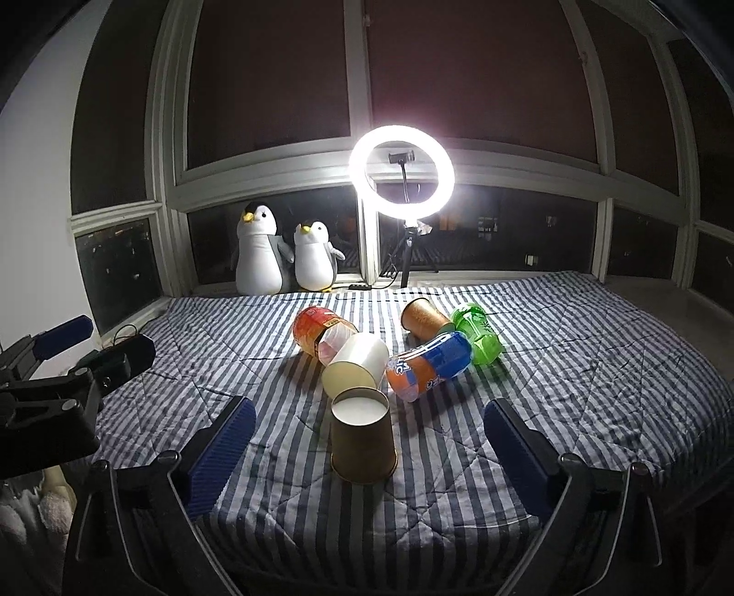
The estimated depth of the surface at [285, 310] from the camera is 27 inches.
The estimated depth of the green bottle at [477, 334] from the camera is 17 inches.
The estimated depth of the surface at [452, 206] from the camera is 33 inches.
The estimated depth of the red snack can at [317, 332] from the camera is 17 inches.
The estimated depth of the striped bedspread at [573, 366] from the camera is 16 inches.
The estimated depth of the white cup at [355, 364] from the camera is 14 inches.
